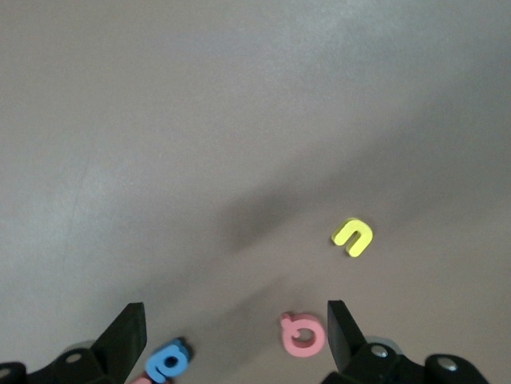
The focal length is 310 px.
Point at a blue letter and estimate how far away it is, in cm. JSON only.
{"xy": [168, 360], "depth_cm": 23.7}
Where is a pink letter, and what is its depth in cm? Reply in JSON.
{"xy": [303, 336], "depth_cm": 24.0}
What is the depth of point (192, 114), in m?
0.21
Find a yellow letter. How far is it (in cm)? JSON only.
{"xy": [364, 231], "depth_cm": 21.9}
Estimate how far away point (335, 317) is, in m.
0.13
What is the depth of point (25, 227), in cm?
21.9
